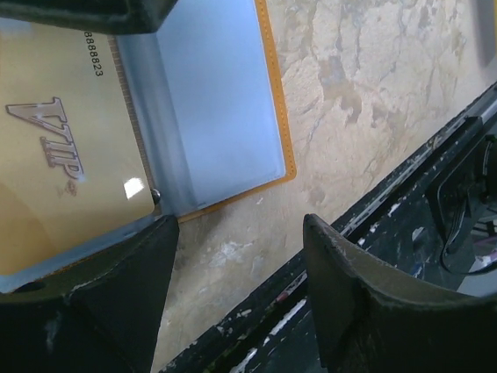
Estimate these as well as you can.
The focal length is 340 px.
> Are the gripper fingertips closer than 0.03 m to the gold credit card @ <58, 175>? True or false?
False.
